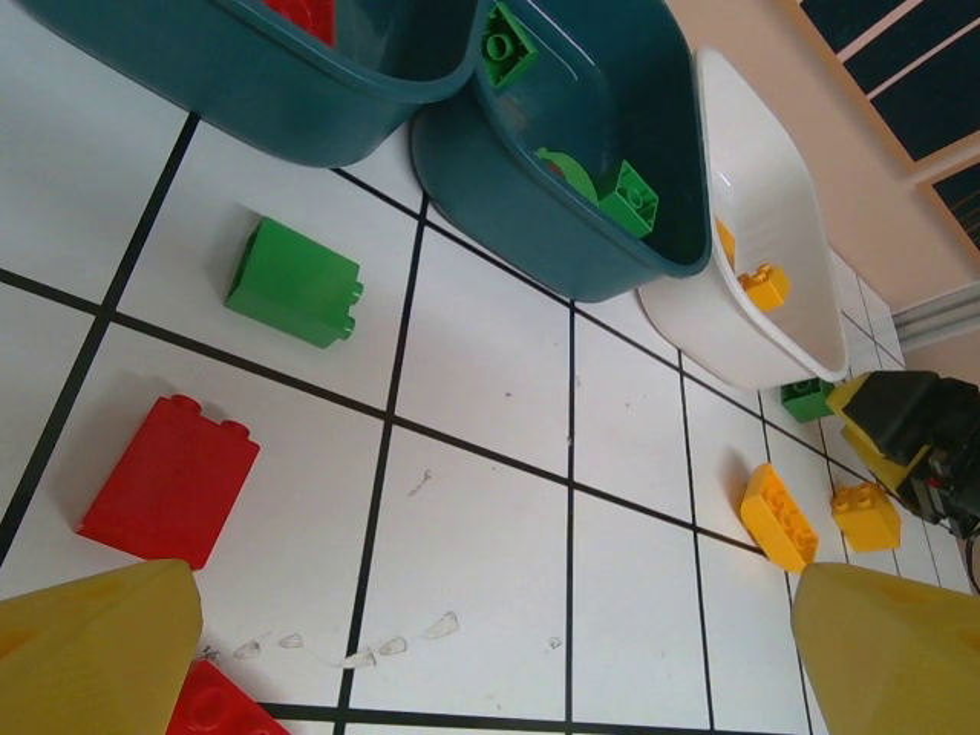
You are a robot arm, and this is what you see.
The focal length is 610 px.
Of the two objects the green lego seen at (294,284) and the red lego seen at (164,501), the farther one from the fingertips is the green lego.
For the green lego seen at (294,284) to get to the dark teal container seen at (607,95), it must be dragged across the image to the right.
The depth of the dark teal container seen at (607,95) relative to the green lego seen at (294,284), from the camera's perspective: farther.
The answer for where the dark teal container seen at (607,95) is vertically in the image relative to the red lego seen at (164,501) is up.
